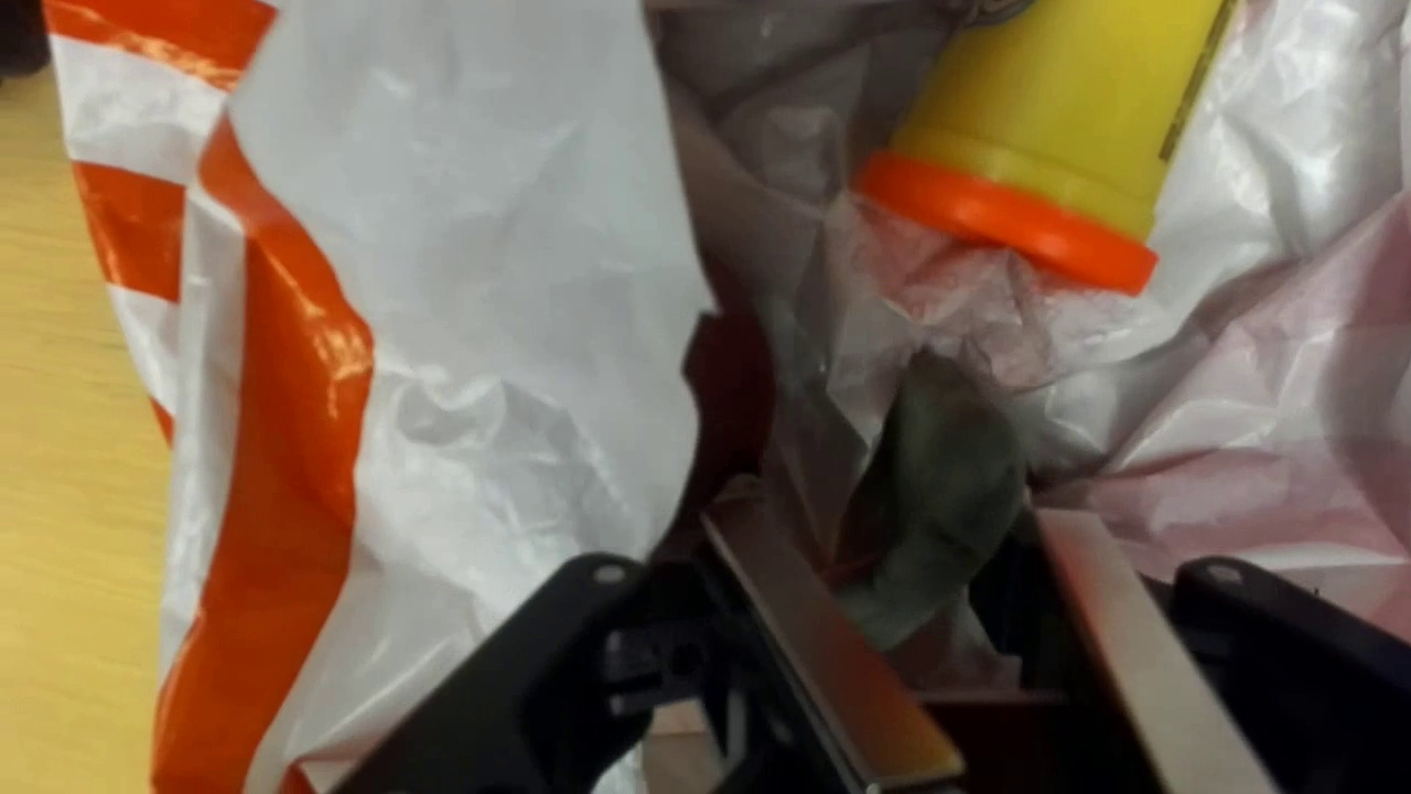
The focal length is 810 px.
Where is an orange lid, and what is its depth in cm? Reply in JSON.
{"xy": [948, 200], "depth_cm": 12.2}
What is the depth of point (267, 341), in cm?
13.4
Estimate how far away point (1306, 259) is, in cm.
15.0
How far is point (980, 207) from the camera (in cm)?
12.0
